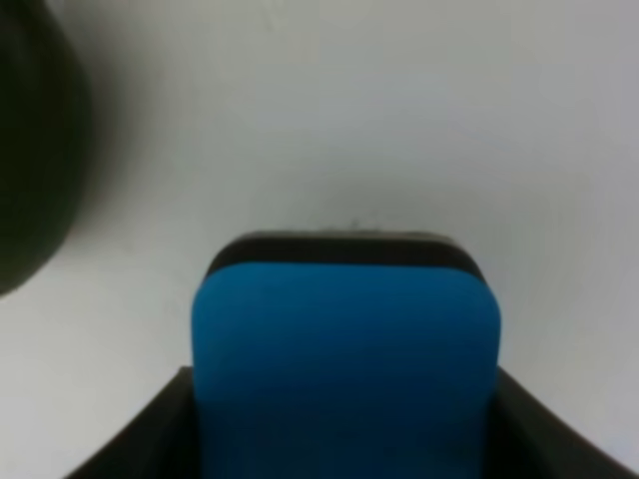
<question>Is the lime at pixel <28, 150> set back farther from the camera than the eraser at pixel <344, 349>?</question>
<answer>yes</answer>
<question>Give the depth of pixel <468, 246> relative to the camera. Tell me briefly.</question>
<answer>The range from the camera to pixel <468, 246> is 17.8 cm.</answer>
<question>How far is pixel <114, 48> located from the eraser at pixel <344, 349>? Tell me briefly.</question>
<answer>The straight-line distance between pixel <114, 48> and the eraser at pixel <344, 349> is 11.5 cm.</answer>
